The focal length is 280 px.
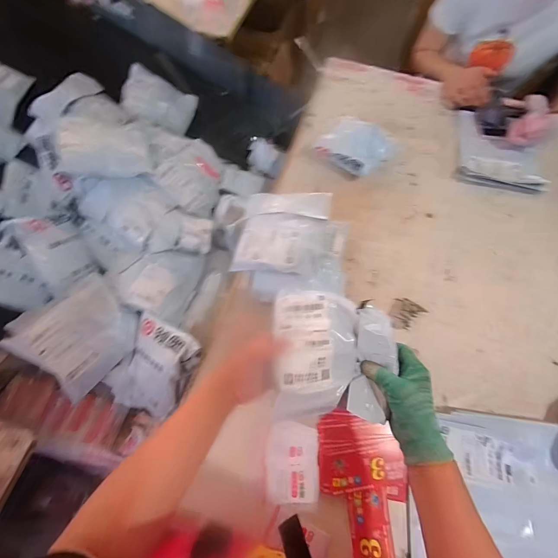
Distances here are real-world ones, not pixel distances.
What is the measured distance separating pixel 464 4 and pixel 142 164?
3.172ft

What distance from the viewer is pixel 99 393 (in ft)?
2.070

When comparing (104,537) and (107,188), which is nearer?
(104,537)

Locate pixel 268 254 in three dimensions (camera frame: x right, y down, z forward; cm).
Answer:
(-2.0, -4.8, 54.7)

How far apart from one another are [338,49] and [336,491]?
2568 millimetres

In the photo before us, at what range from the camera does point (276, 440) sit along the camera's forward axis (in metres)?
0.500

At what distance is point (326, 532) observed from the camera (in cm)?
46.1

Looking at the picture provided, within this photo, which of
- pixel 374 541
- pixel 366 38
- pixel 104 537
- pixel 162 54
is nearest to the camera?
pixel 104 537

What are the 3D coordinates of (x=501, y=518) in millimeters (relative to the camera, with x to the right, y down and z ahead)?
(368, 395, 468)

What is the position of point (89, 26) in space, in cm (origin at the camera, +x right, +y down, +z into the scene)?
(-56.3, -75.1, 84.3)

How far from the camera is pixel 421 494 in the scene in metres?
0.338

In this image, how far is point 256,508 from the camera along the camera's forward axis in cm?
46.4

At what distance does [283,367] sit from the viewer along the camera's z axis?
15.12 inches

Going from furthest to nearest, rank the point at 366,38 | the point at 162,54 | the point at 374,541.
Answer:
the point at 366,38
the point at 162,54
the point at 374,541

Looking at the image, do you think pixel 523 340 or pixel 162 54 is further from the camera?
pixel 162 54

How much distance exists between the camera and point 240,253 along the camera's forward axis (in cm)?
57.3

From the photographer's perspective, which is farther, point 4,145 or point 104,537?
point 4,145

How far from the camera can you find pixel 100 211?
2.302ft

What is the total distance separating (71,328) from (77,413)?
0.617 feet

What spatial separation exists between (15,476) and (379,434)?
63.9 centimetres

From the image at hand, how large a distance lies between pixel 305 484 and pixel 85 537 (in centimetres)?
33.0

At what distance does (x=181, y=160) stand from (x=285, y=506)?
0.778 m

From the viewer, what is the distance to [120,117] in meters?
0.795
